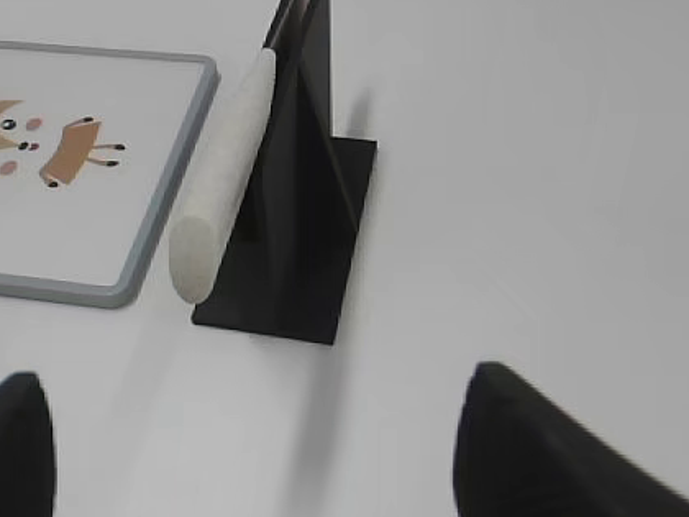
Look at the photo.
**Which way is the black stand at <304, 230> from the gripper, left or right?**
Right

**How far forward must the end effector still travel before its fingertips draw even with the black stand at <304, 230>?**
310 mm

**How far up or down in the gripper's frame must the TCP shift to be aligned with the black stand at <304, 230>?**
Down 91 mm

